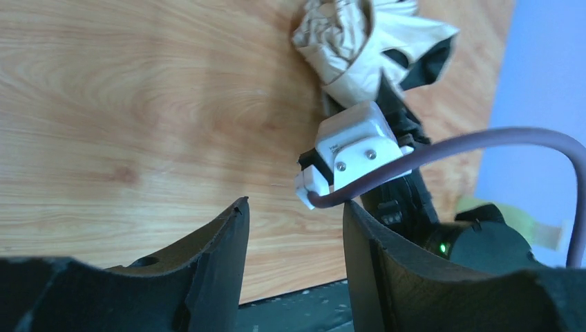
Operator: How far into the scene is pixel <300, 177>, counting from the camera?
(A) 89 mm
(B) 44 mm
(C) 180 mm
Robot: C
Operator: Could you tell me how far apart pixel <428, 178> and pixel <192, 44> really are?
(A) 877 mm
(B) 446 mm
Robot: B
Operator: I'd like to know the distance between pixel <142, 88> and pixel <540, 203>.
(A) 447 mm
(B) 242 mm
(C) 827 mm
Robot: C
Operator: Need depth of pixel <540, 203> from the camera.
(A) 677 mm
(B) 1262 mm
Robot: A
Operator: Quick one: depth of pixel <192, 44>?
(A) 215 mm
(B) 111 mm
Robot: A
Operator: Give me the range from the camera to pixel <142, 88>.
(A) 198 mm
(B) 101 mm
(C) 388 mm
Robot: A
Operator: From pixel <300, 177>, how far is pixel <469, 176>?
(A) 1988 mm
(B) 1122 mm
(C) 633 mm
Robot: C
Operator: How far is pixel <469, 176> from where the picture was taken?
(A) 324 mm
(B) 74 mm
(C) 679 mm
(D) 155 mm
Robot: C
